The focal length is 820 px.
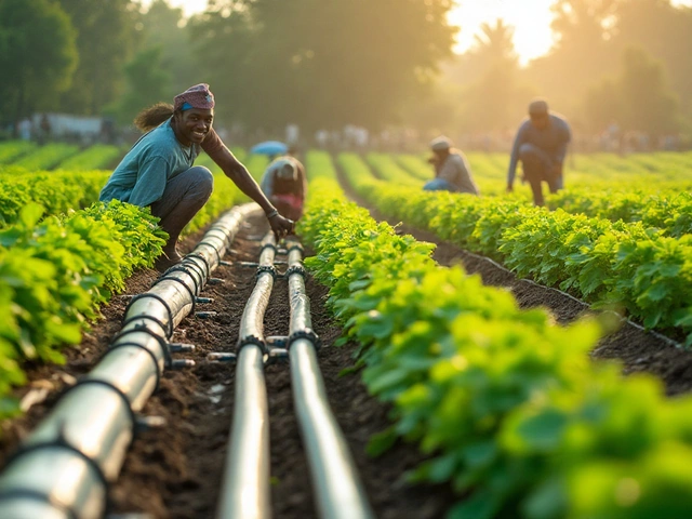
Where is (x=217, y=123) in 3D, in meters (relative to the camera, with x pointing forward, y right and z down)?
(62.19, -9.74, -10.32)

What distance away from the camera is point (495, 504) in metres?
2.40

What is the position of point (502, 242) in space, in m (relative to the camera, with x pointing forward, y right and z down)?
(8.56, 1.64, -0.18)

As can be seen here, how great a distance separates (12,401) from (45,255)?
1323 mm

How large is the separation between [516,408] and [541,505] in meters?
0.46

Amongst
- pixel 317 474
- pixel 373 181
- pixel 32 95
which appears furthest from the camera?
pixel 32 95

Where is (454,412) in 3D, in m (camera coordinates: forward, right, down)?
(2.47, 0.33, 0.46)

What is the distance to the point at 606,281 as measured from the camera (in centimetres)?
589

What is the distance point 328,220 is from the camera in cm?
910

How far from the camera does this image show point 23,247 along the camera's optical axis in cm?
418

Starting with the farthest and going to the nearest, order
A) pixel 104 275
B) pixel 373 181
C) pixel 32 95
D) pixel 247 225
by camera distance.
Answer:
pixel 32 95, pixel 373 181, pixel 247 225, pixel 104 275

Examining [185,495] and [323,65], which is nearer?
[185,495]

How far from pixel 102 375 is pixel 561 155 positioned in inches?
456

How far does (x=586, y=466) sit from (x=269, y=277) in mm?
5981

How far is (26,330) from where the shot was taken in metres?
3.54

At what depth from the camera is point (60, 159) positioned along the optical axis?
32.9 metres

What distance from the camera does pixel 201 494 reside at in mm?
3367

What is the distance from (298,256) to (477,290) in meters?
5.87

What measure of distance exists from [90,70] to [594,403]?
66.8m

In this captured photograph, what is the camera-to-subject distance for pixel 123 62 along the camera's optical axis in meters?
67.0

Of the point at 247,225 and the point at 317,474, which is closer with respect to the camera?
the point at 317,474

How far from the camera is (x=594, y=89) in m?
62.7

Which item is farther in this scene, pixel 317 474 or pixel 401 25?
pixel 401 25
